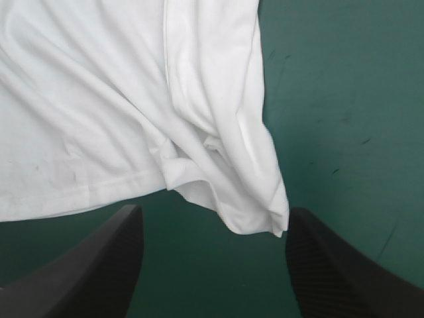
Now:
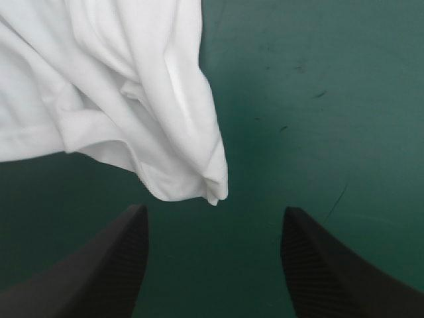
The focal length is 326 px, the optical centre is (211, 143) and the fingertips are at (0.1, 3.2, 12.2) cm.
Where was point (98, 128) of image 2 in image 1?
[189, 171]
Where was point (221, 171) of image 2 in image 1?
[283, 205]
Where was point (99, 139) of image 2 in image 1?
[190, 179]
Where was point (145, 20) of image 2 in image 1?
[222, 91]
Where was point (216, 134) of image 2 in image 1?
[278, 175]
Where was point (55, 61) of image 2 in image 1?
[158, 123]
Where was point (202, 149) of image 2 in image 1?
[267, 187]
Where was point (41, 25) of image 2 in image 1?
[149, 98]
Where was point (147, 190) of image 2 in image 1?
[224, 225]
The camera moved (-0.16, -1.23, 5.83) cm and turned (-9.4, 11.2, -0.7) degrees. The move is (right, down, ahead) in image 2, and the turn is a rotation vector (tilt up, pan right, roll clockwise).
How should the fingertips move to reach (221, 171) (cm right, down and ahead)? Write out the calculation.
In image 1: (283, 205)
Lens distortion: small
Corrected for the turn = (283, 205) rotated by (9.4, -11.2, 0.7) degrees = (217, 150)
Disparity in y = 150 - 171 = -21 px
Pixels from centre = 150 - 143 = 7 px
Depth = (focal length · move down - pixels from centre · move ahead) / disparity = (326 · (-1.23) - 7 · 5.83) / (-21) = (-400.98 - 40.81) / (-21) = -441.79 / (-21) = 21.0 cm
Right of the camera = (x - centre x) · depth / focal length = (221 - 211) · 21.0 / 326 = 0.6 cm
Down from the camera = (y - centre y) · depth / focal length = (171 - 143) · 21.0 / 326 = 1.8 cm
Offset = (right, down, depth) - fingertips = (0.6, 1.8, 21.0) - (0.1, 3.2, 12.2) = (0.5, -1.4, 8.8) cm
If I closed now, would that point be between the fingertips? no
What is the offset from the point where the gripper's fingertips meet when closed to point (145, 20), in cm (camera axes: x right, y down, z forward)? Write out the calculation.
In image 1: (222, 91)
Lens distortion: small
Corrected for the turn = (222, 91) rotated by (9.4, -11.2, 0.7) degrees = (158, 33)
Disparity in x = 158 - 145 = 13 px
Pixels from centre = 158 - 211 = -53 px
Depth = (focal length · move right - pixels from centre · move ahead) / disparity = (326 · (-0.16) - (-53) · 5.83) / 13 = (-52.16 - (-308.99)) / 13 = 256.83 / 13 = 19.8 cm
Right of the camera = (x - centre x) · depth / focal length = (145 - 211) · 19.8 / 326 = -4.0 cm
Down from the camera = (y - centre y) · depth / focal length = (20 - 143) · 19.8 / 326 = -7.5 cm
Offset = (right, down, depth) - fingertips = (-4.0, -7.5, 19.8) - (0.1, 3.2, 12.2) = (-4.1, -10.7, 7.6) cm
If I closed now, would that point be between the fingertips? no
